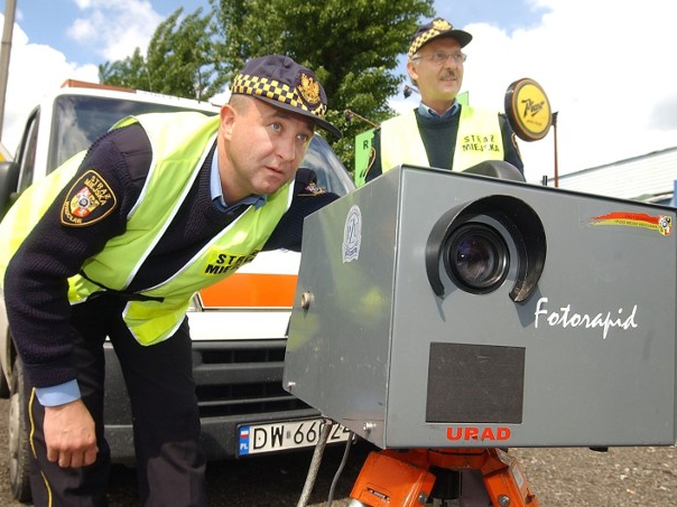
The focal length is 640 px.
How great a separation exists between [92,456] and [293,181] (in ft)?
3.23

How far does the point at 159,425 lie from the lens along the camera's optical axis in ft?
6.37

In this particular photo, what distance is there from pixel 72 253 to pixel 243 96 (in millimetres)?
589

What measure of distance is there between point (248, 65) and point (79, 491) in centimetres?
127

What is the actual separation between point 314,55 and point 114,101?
791 cm

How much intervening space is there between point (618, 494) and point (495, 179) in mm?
2881

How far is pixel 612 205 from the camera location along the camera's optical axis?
1.21 metres

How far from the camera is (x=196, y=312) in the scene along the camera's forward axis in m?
2.81

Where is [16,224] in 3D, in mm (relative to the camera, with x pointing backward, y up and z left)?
(-1694, 78, 860)

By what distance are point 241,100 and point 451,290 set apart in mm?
875

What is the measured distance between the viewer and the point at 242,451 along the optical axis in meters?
2.71

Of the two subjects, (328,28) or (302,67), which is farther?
(328,28)

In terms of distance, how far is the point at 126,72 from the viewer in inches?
711

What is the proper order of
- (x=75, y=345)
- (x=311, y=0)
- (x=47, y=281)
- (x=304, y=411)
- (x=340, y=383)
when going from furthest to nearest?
(x=311, y=0) → (x=304, y=411) → (x=75, y=345) → (x=47, y=281) → (x=340, y=383)

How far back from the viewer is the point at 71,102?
3536 mm

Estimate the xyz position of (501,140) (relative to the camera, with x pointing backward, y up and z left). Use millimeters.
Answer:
(-2142, 381, -549)

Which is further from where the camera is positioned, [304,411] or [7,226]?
[304,411]

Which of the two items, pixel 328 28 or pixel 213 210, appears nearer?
pixel 213 210

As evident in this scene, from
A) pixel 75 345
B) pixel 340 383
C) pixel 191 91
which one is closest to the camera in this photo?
pixel 340 383

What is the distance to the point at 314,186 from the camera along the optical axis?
2099 mm

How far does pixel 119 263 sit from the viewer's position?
179 cm

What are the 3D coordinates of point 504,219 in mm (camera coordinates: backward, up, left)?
(-1201, 64, -314)

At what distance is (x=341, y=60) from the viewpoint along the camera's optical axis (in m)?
11.3
